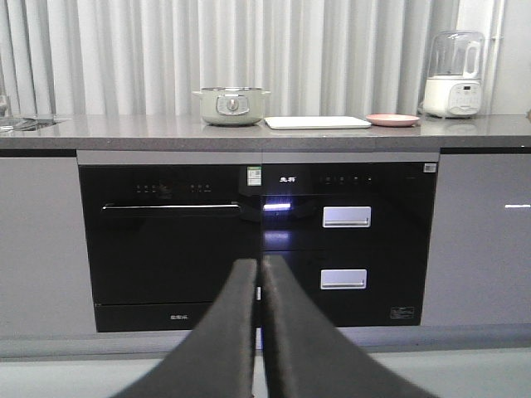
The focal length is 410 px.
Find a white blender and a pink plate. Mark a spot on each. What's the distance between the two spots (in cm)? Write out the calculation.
White blender: at (452, 93), depth ≈ 171.1 cm
Pink plate: at (384, 119), depth ≈ 154.9 cm
Difference in the image plane ≈ 35.7 cm
Depth difference = 171.1 − 154.9 = 16.2 cm
Straight-line distance = √(difference in the image plane² + depth difference²) = √(35.7² + 16.2²) = 39.2 cm
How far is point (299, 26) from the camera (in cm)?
185.5
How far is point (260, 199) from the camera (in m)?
1.37
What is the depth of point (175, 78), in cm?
186.8
